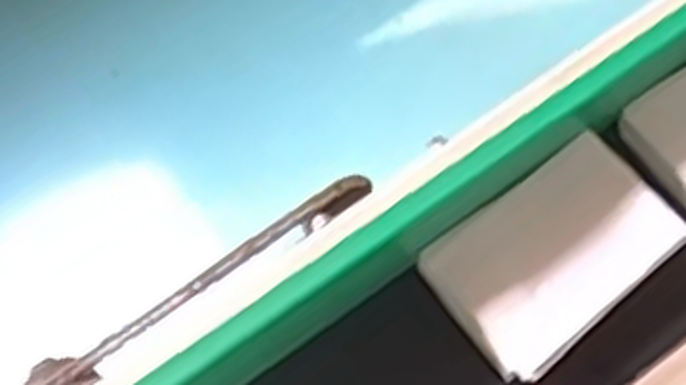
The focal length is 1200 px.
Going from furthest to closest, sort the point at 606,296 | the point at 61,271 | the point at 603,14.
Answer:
the point at 61,271 > the point at 603,14 > the point at 606,296

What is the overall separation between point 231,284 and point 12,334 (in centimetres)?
187.4

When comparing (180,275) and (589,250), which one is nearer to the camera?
(589,250)

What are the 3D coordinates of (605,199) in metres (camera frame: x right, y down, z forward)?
(0.119, 0.003, 0.541)

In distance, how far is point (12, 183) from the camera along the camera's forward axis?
228.6 centimetres

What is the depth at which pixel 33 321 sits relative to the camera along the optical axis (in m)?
2.385

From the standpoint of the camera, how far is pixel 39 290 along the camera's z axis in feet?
7.776

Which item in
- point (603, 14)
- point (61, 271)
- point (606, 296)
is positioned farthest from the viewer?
point (61, 271)

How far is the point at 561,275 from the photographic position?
52.8cm

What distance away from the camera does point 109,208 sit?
94.19 inches

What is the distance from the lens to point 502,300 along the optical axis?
0.527 meters

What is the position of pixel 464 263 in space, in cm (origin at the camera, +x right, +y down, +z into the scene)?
(5.4, 3.2, 53.7)

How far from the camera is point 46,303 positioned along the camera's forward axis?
2.393 meters

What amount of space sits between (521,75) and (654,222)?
1.891m

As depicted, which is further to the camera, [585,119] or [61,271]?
[61,271]

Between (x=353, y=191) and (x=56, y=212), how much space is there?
1.786m

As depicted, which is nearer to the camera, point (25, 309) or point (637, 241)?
point (637, 241)

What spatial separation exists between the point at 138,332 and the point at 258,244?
0.075 metres

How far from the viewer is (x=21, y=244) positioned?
2.336m

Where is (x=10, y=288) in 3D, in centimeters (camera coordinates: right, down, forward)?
(-62.9, 18.5, 235.7)

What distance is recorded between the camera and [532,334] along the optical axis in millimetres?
521

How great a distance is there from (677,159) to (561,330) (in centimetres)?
10.3

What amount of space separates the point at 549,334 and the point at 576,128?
104 mm
